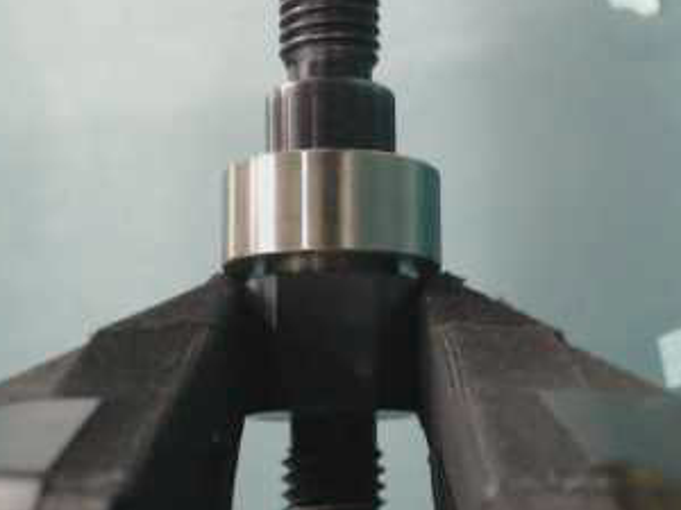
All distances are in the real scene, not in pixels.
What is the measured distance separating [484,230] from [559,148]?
0.91 inches

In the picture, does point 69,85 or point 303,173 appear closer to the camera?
point 303,173

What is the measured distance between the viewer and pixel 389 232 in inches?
6.07

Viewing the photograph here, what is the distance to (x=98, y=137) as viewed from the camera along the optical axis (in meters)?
0.310

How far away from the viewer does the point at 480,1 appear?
1.017 feet

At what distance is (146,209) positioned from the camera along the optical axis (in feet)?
0.970

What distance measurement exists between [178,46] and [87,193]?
0.137 feet

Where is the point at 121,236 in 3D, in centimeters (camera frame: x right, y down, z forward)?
(-4.3, -0.4, 29.3)

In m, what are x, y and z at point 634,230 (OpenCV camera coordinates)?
(0.054, -0.005, 0.268)

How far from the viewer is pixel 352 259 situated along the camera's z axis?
0.154 metres

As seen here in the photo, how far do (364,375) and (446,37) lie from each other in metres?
0.166

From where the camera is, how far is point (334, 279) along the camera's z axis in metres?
0.153

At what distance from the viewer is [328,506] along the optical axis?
0.153m

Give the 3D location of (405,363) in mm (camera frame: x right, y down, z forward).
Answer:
(7, 11, 153)

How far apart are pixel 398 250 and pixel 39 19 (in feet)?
0.668

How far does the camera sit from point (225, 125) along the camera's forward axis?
305 millimetres

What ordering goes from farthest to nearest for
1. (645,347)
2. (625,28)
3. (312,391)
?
(625,28), (645,347), (312,391)

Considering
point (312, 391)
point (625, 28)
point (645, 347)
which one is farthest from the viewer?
point (625, 28)

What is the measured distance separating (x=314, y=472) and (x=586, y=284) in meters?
0.121

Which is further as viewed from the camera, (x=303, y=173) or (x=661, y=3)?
(x=661, y=3)

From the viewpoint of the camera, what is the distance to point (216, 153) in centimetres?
30.1

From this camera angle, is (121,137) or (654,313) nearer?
(654,313)
